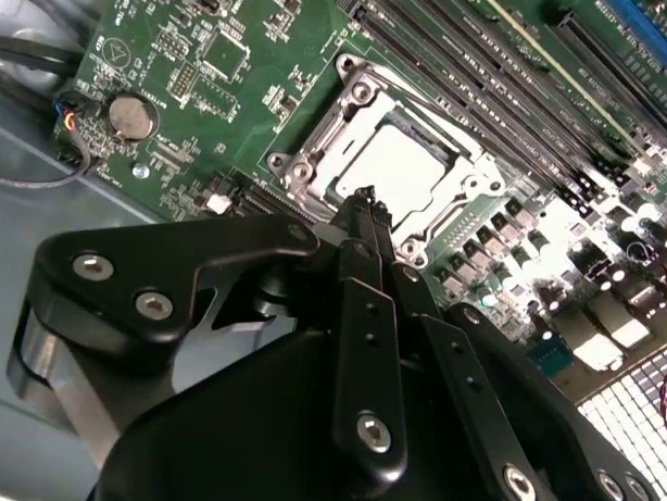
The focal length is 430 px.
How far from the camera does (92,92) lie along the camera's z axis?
0.646 ft

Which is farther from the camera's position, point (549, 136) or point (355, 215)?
point (549, 136)

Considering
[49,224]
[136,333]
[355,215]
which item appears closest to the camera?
[136,333]

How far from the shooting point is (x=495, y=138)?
0.659 feet

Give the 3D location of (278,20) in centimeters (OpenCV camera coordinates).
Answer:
(-2.3, -9.8, 18.0)

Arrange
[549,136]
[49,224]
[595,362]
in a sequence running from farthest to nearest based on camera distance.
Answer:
1. [595,362]
2. [549,136]
3. [49,224]

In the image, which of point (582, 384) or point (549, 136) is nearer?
point (549, 136)

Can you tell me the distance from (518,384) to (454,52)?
143 millimetres

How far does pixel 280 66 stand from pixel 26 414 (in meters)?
0.160

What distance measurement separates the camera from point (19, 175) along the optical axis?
0.190 metres

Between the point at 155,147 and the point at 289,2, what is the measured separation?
9.3 centimetres

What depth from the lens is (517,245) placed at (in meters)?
0.233

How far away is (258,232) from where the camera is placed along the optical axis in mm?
104

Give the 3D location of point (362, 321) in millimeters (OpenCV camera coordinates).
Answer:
(6, 14, 88)

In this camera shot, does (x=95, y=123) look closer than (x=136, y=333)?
No

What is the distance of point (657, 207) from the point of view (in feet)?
0.719

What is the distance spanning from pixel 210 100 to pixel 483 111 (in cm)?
12.6

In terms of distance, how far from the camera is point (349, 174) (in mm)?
205

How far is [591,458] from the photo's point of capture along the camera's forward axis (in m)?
0.081

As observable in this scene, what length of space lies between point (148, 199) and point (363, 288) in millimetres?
166

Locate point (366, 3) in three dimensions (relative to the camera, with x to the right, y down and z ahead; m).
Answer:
(0.013, -0.099, 0.171)

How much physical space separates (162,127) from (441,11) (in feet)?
0.445

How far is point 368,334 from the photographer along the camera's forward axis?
84 millimetres
